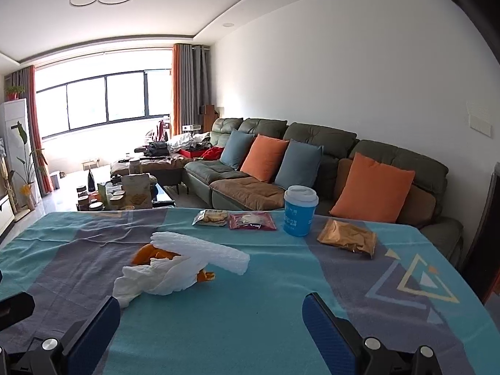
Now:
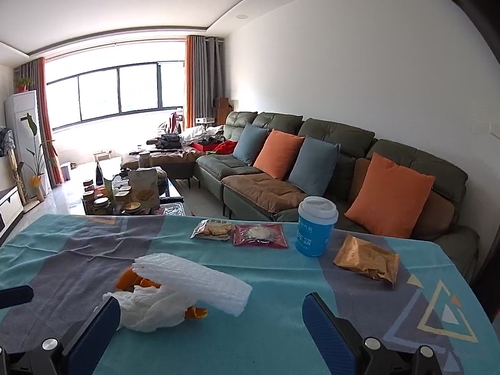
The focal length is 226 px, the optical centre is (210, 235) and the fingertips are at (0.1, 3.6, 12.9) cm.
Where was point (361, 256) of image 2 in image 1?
[341, 234]
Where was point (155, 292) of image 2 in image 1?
[170, 260]
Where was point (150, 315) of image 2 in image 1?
[168, 277]
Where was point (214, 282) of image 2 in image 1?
[220, 247]
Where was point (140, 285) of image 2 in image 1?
[155, 257]
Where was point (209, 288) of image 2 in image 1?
[216, 252]
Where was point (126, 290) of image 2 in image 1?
[142, 264]
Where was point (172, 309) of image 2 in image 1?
[186, 271]
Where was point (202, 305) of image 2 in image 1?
[210, 268]
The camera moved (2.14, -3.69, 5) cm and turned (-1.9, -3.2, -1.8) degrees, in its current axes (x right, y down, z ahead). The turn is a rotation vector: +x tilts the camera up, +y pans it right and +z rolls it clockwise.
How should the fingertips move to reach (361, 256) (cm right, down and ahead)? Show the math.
In image 1: (341, 234)
Lens distortion: too large to triangulate
Depth ≈ 27.6 cm
Right of the camera ≈ 22.1 cm
Down from the camera ≈ 3.0 cm
From the fingertips = (right, down, depth) − fingertips = (22.1, 3.0, 27.6) − (0.1, 3.6, 12.9) = (22.0, -0.6, 14.7) cm
Between the fingers? no
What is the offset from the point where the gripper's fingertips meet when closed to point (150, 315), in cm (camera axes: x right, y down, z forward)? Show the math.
In image 1: (168, 277)
Lens distortion: too large to triangulate
Depth ≈ 19.6 cm
Right of the camera ≈ -5.7 cm
Down from the camera ≈ 7.5 cm
From the fingertips = (right, down, depth) − fingertips = (-5.7, 7.5, 19.6) − (0.1, 3.6, 12.9) = (-5.8, 3.9, 6.7) cm
Between the fingers? no
